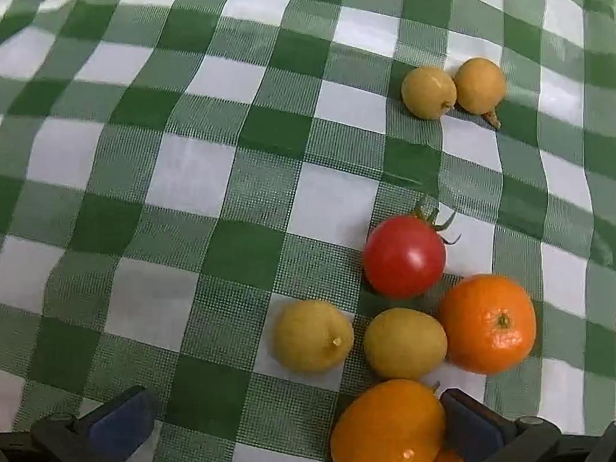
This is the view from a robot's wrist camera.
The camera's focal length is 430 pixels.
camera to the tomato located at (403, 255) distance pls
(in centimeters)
It's roughly 15.3 centimeters from the lens.
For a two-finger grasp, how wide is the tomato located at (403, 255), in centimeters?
Around 3.1 centimeters across.
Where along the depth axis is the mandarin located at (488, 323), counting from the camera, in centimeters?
I'd estimate 14.3 centimeters.
